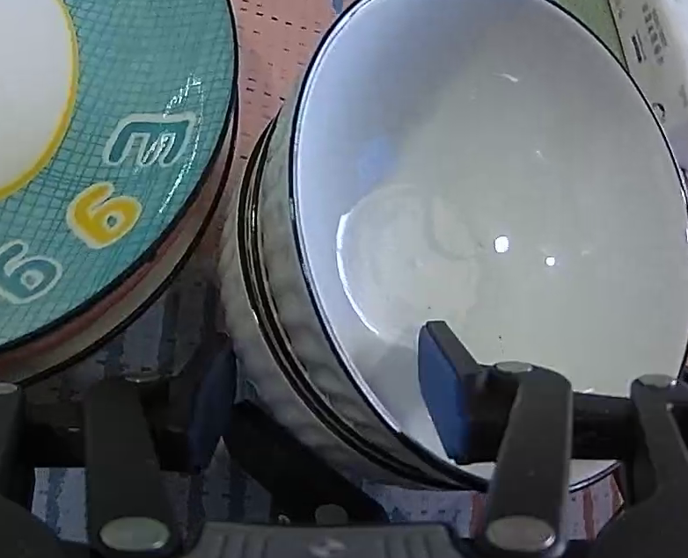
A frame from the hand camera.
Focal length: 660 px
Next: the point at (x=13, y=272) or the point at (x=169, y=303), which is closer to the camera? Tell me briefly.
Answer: The closer one is the point at (x=13, y=272).
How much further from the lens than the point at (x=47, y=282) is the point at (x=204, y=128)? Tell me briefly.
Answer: The point at (x=204, y=128) sits 0.9 in further back.
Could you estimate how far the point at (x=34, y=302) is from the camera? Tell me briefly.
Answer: Roughly 5.5 in from the viewpoint.
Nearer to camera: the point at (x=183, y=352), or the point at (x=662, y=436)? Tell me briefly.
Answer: The point at (x=662, y=436) is in front.
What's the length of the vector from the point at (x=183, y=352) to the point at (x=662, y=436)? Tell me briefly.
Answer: It comes to 5.9 in.
